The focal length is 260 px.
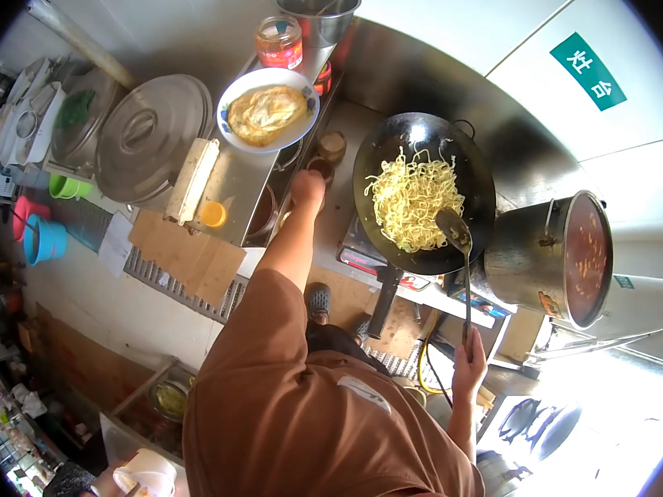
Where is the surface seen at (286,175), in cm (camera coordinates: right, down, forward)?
(-10.8, -17.6, 59.7)

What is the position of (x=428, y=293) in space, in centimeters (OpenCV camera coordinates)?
(32.8, 15.1, 81.6)

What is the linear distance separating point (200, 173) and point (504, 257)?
0.756m

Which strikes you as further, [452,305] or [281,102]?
[452,305]

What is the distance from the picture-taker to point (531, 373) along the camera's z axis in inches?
36.09

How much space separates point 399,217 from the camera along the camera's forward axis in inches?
23.63

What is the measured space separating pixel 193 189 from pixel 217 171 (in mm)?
61

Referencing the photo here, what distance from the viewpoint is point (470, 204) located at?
60.1 centimetres

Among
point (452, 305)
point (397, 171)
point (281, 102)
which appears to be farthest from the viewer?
point (452, 305)

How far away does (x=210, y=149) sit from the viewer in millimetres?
339

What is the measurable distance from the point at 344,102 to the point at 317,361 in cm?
75.3

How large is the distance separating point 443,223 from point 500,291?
39.1 cm

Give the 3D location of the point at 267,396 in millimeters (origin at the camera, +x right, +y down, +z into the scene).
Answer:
(-52, 122, 180)

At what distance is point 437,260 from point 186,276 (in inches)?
48.94

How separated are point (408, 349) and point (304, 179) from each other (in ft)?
3.799

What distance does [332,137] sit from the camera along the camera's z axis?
2.245 feet

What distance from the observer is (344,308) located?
1.280 meters

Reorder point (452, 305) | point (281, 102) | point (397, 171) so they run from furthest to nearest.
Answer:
point (452, 305)
point (397, 171)
point (281, 102)

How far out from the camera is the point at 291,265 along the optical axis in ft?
1.332

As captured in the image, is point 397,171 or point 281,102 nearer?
point 281,102

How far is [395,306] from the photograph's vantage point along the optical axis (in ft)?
4.418

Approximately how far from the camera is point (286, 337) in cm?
26.5
